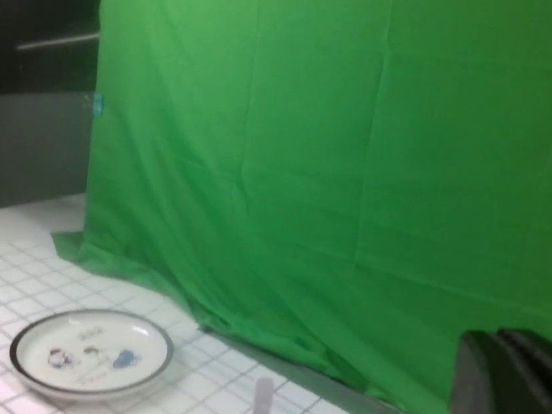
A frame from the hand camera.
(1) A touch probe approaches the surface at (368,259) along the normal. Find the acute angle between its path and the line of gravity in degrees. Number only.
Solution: 87
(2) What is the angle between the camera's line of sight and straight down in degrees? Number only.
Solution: 73
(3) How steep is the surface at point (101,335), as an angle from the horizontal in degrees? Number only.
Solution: 3
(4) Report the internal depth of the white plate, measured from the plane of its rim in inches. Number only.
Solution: 0.6
